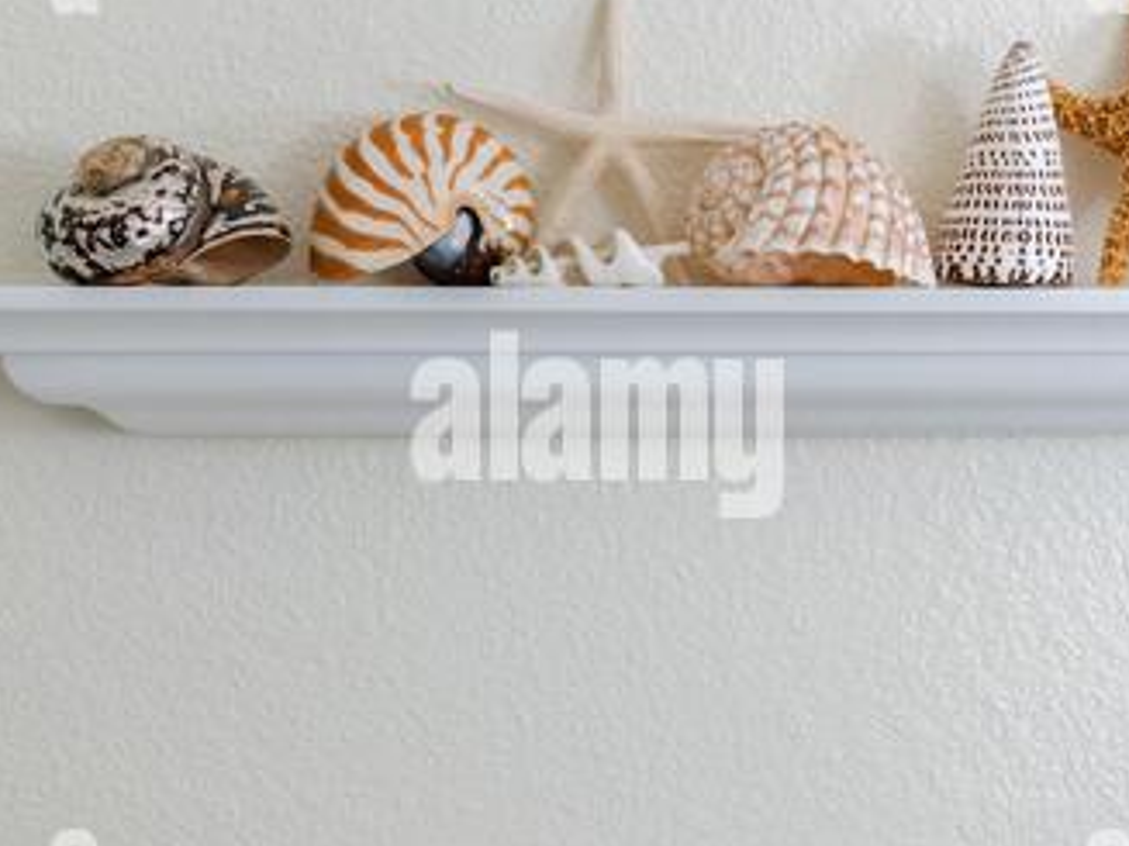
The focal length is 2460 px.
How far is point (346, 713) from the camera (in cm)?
110.2
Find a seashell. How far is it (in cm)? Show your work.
Pixel: (160, 219)
Edges: (43, 212), (288, 229)
Size in pixels = √((288 − 43)² + (229 − 212)²) = 246 px
Physical size ≈ 10.0 cm
Distance from the camera = focal length × physical size / size in pixels = 2460 × 10.0 / 246 = 100.0 cm
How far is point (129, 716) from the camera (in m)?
1.097
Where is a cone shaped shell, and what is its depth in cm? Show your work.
Pixel: (1013, 191)
Edges: (1002, 284), (1027, 46)
Size in pixels = √((1027 − 1002)² + (284 − 46)²) = 239 px
Physical size ≈ 10.0 cm
Distance from the camera = focal length × physical size / size in pixels = 2460 × 10.0 / 239 = 102.9 cm
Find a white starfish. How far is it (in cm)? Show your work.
Pixel: (602, 129)
Edges: (450, 84), (664, 205)
Size in pixels = √((664 − 450)² + (205 − 84)²) = 246 px
Physical size ≈ 10.7 cm
Distance from the camera = focal length × physical size / size in pixels = 2460 × 10.7 / 246 = 107.0 cm
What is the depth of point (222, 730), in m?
1.099
